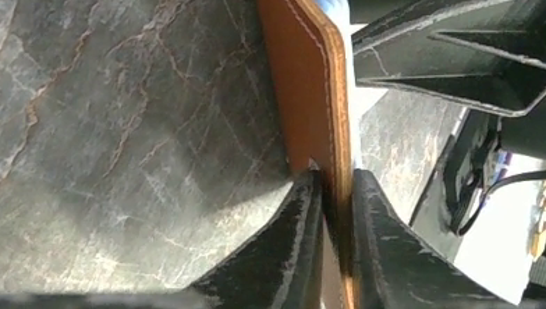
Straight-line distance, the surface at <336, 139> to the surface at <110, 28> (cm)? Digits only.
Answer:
5.8
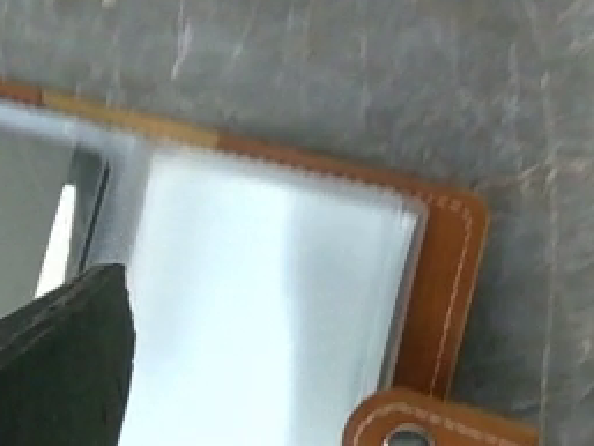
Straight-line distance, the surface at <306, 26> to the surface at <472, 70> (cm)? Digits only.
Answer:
3.7
